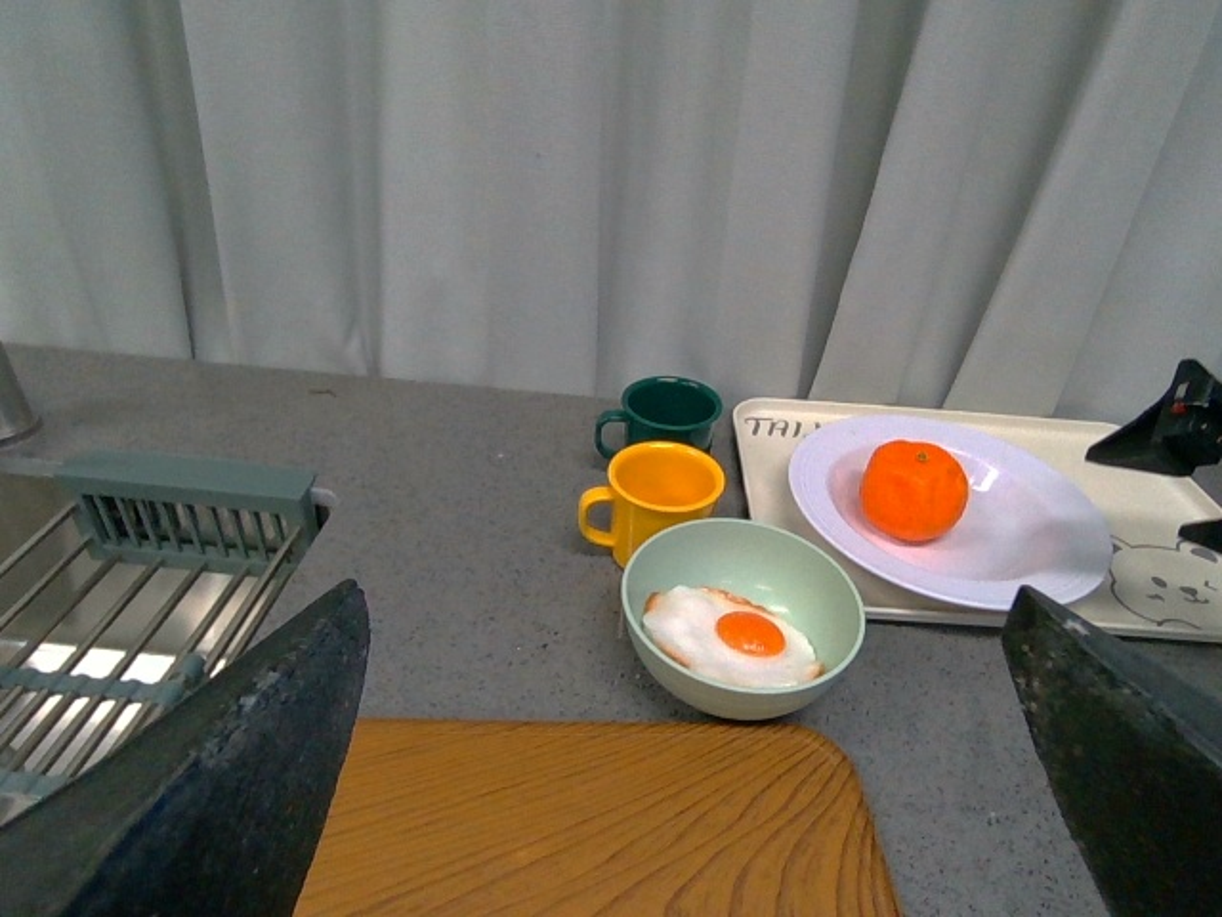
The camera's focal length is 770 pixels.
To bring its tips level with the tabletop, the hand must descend 10.7 inches.
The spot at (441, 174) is 7.8 inches above the tabletop.
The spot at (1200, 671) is 0.0 inches above the tabletop.
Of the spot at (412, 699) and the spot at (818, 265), the spot at (412, 699) is lower.
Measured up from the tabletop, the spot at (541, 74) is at 10.9 inches.
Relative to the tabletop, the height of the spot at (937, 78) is 11.6 inches.
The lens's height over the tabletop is 13.5 inches.
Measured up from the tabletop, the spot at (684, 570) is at 1.4 inches.
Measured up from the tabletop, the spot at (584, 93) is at 10.5 inches.
